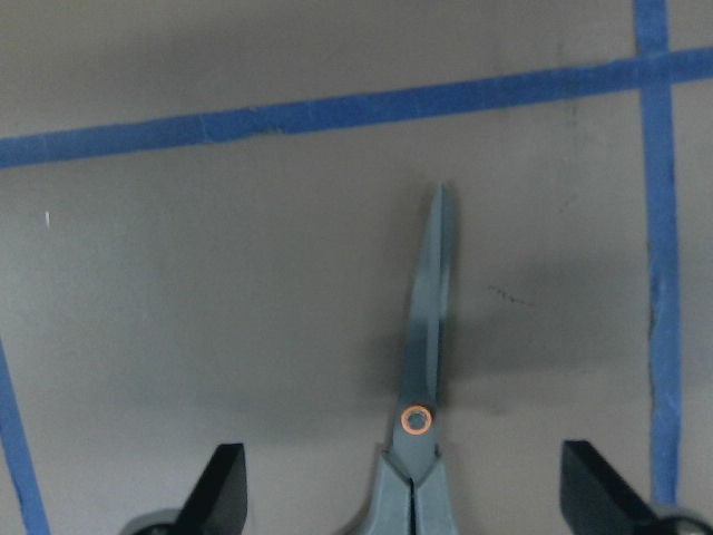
Is distance camera to the spot at (x=199, y=20) smaller than 20 centimeters? yes
How far back from the lens is the spot at (x=246, y=434)? In centimetres, please. 19.2
Please give distance of the spot at (x=314, y=198) from the spot at (x=625, y=48). In centimetres, please. 11.2
what is distance of the spot at (x=621, y=251) to the camera
In centimetres, please. 17.7
The spot at (x=625, y=48) or the spot at (x=111, y=489), which one's closer? spot at (x=625, y=48)
Work out how far the spot at (x=169, y=232) is from the camera's viewpoint. In centimetres, please. 18.0
What's the camera's distance to the spot at (x=314, y=198)? In centimetres, please. 17.6
